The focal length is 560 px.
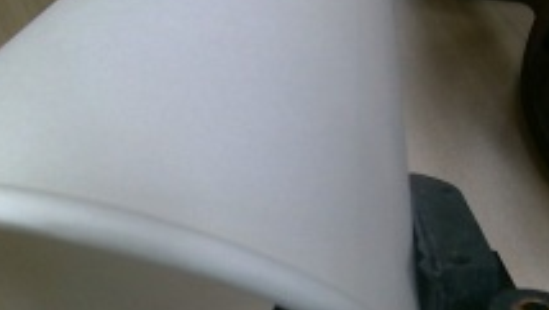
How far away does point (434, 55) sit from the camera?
0.634 ft

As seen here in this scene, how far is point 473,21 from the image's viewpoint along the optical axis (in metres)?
0.194

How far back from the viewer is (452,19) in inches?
7.71

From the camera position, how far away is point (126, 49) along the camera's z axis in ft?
0.246

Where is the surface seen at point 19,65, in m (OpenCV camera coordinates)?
(-0.032, -0.011, 0.076)

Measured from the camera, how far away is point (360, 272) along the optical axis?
67mm

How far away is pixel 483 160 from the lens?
0.176 m

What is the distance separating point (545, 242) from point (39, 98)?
0.488 feet

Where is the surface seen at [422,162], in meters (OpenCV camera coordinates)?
(0.049, 0.003, 0.182)

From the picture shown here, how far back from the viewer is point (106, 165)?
59mm

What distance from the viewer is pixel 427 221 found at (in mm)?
87

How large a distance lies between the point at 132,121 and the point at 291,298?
0.027 metres

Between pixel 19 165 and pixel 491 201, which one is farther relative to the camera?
pixel 491 201

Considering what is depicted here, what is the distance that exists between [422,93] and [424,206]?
105 mm

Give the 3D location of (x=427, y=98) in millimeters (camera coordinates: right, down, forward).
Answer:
(53, -19, 188)

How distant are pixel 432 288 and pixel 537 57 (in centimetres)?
12.7

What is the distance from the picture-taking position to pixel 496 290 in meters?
0.073

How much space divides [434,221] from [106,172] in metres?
0.052

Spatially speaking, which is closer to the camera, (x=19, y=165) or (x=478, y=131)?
(x=19, y=165)
